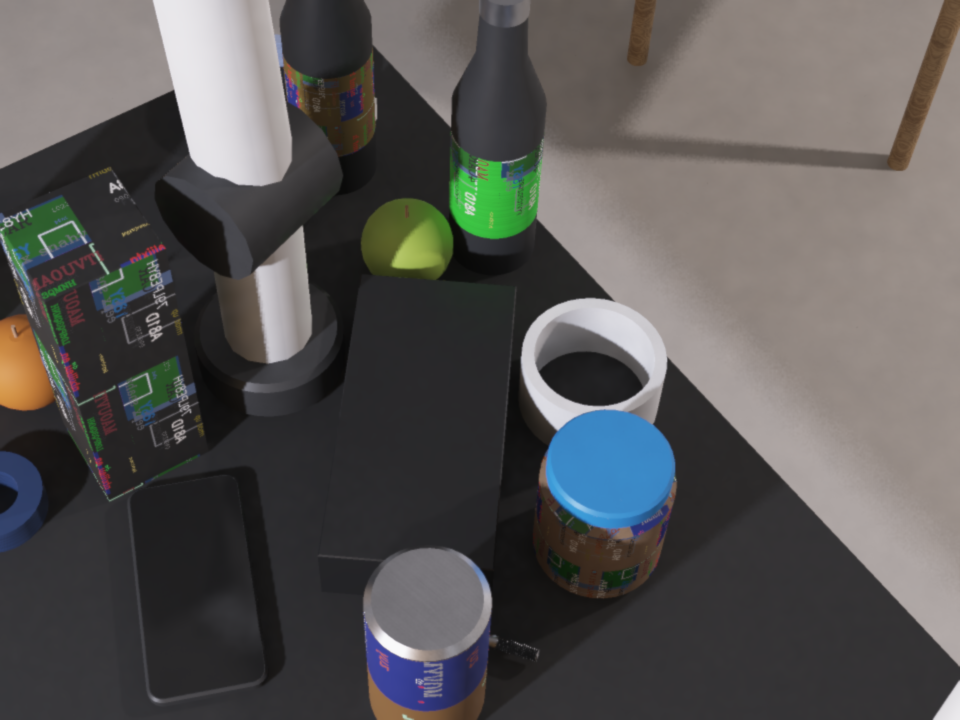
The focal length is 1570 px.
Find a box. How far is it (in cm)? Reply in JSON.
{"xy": [107, 329], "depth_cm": 85.0}
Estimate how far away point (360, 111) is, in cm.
106.5
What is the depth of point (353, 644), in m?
0.922
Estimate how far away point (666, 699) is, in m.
0.908
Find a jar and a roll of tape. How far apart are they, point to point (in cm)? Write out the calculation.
Jar: at (603, 503), depth ≈ 86.9 cm
Roll of tape: at (589, 335), depth ≈ 103.4 cm
Gap across the image ≈ 9.5 cm
Depth gap = 103.4 − 86.9 = 16.5 cm
Straight-line distance = √(gap across the image² + depth gap²) = √(9.5² + 16.5²) = 19.0 cm
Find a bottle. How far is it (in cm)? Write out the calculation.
Pixel: (497, 145)
Edge pixels: (451, 136), (543, 138)
Span in pixels = √((543 − 451)² + (138 − 136)²) = 92 px
Actual span ≈ 5.8 cm
Depth = focal length × actual span / span in pixels = 1570 × 5.8 / 92 = 99.0 cm
